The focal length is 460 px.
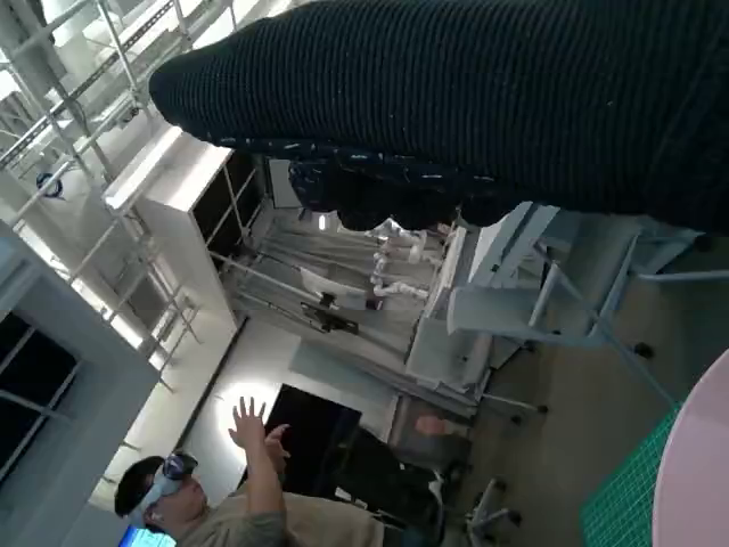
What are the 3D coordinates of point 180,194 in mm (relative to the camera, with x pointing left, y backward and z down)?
(1302, -3257, -553)

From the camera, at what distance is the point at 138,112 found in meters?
3.06

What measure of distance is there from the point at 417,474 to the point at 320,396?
6.275 feet

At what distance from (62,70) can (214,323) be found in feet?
9.19

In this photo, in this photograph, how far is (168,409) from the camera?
4341 mm

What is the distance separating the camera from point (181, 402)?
4.38m

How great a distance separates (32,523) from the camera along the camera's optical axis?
9.275 ft

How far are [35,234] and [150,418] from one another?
2312mm

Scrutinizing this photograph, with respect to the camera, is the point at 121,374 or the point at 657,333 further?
the point at 121,374

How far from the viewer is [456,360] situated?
3.25 m

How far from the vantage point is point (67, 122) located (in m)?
2.63

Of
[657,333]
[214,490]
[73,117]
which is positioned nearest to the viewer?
[657,333]

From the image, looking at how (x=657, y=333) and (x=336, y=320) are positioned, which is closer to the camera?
(x=657, y=333)

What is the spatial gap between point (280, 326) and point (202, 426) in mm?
1213

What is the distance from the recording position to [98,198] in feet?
9.61

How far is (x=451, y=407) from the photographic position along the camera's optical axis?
4394 millimetres

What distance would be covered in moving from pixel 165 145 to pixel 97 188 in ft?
1.64

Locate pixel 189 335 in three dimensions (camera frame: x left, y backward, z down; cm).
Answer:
(178.3, -469.7, 65.4)

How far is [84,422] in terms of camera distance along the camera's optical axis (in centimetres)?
311.4

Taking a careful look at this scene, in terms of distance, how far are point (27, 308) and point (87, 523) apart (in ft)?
6.81

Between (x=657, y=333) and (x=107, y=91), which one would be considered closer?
(x=657, y=333)

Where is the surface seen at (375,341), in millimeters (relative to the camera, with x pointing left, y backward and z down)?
(-119, -4562, 690)

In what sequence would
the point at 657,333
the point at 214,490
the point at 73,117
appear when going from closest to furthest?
the point at 657,333
the point at 73,117
the point at 214,490
